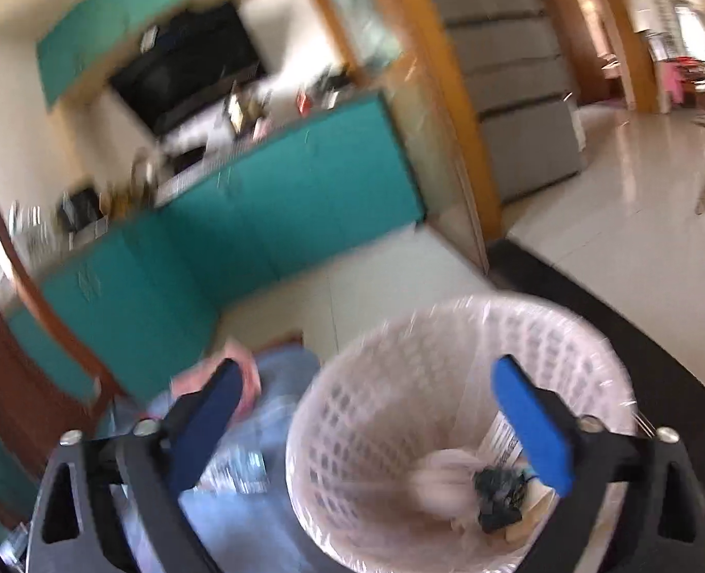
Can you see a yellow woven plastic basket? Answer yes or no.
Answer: no
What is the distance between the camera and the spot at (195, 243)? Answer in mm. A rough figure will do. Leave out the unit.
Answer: 1522
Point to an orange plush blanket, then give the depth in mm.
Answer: orange plush blanket not visible
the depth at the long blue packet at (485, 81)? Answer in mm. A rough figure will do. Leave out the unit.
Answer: long blue packet not found
